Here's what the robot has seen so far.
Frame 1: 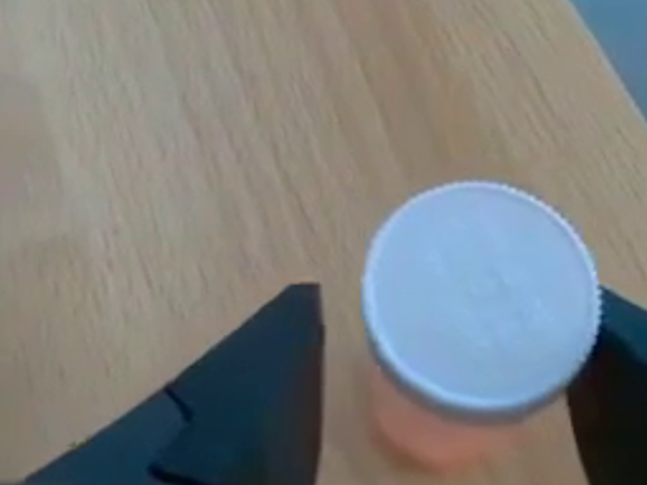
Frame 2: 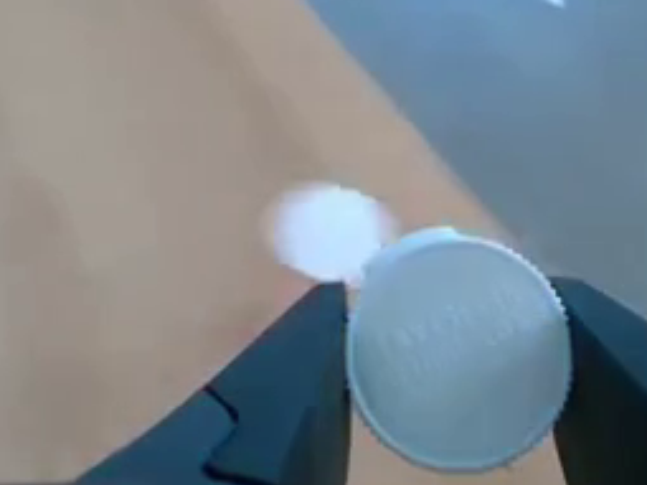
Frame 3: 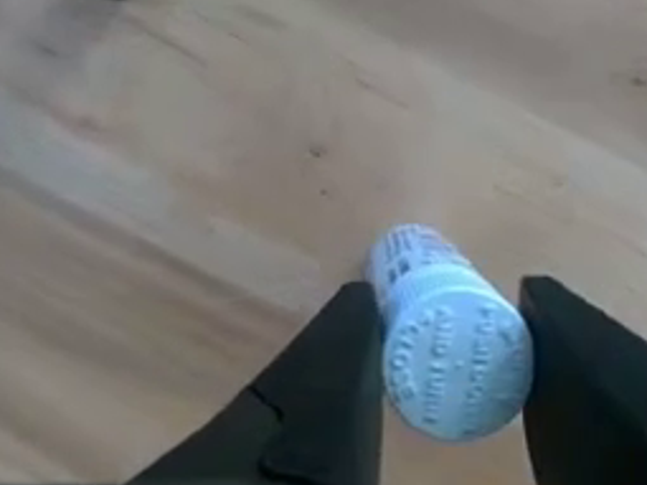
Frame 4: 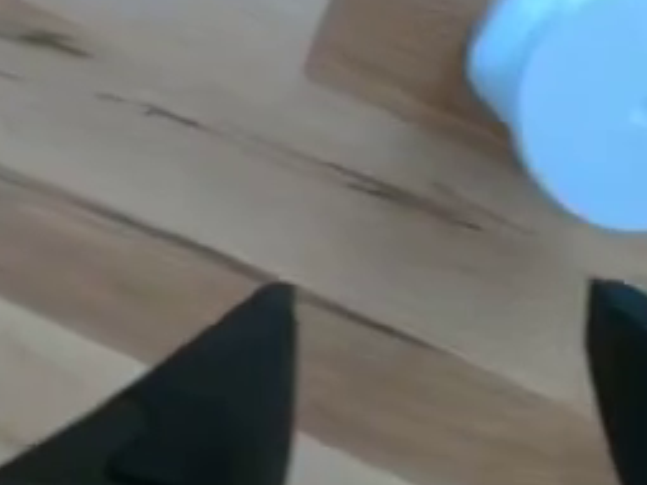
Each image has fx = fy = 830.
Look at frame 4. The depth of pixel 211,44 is 21.5cm.
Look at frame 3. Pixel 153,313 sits 17.7cm from the camera.
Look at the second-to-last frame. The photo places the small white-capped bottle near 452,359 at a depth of 9.4cm.
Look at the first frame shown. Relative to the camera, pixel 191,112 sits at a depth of 17.0cm.
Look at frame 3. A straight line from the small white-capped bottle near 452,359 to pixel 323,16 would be 9.6cm long.
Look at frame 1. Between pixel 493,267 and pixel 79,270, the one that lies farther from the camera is pixel 79,270.
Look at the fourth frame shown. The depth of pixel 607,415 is 9.8cm.
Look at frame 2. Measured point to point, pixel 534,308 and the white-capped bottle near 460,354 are 1.0cm apart.
